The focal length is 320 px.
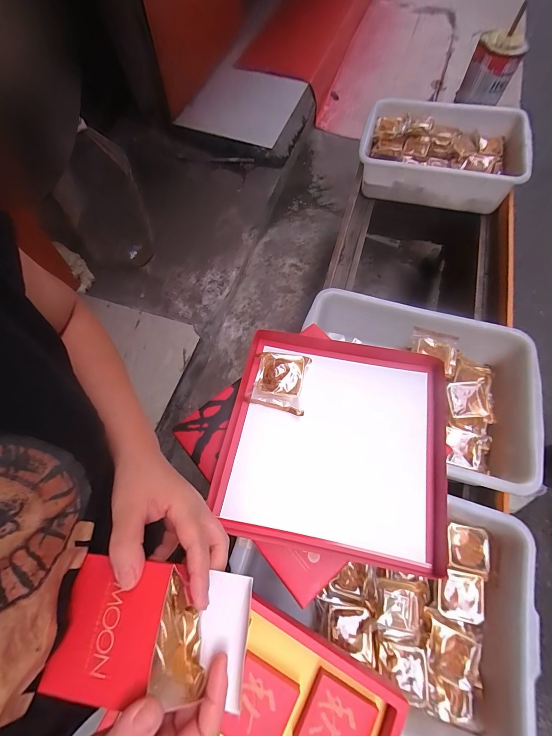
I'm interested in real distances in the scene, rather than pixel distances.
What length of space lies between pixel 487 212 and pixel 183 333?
43.55 inches

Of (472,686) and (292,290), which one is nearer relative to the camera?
(472,686)

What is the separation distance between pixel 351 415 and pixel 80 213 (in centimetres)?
129.4

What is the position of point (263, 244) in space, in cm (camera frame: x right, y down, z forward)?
(-6.1, -63.0, 168.8)

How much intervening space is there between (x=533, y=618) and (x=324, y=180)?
6.723 feet

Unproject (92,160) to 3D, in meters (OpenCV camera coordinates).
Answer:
(-0.627, -0.702, 1.143)

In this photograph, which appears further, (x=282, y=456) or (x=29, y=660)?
(x=282, y=456)

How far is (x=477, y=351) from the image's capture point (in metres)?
0.790

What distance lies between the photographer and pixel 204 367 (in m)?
1.273

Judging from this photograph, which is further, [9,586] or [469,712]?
[469,712]

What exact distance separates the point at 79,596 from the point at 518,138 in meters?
1.496

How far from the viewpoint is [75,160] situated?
1160 mm

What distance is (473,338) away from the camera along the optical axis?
2.506ft

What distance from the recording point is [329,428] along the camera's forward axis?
67.7 centimetres

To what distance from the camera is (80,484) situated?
23.6 cm

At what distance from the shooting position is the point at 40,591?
0.663 feet

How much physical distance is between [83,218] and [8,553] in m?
1.423

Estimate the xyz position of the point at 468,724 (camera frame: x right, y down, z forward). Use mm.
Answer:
(322, 595, 505)

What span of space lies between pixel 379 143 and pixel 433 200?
27.9cm

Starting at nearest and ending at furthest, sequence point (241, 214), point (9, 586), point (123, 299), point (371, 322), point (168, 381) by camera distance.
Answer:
point (9, 586) < point (371, 322) < point (168, 381) < point (123, 299) < point (241, 214)

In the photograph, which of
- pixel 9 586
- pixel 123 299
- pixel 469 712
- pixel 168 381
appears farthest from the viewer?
pixel 123 299

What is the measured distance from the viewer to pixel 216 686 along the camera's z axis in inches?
8.47

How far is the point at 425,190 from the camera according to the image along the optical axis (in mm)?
1060
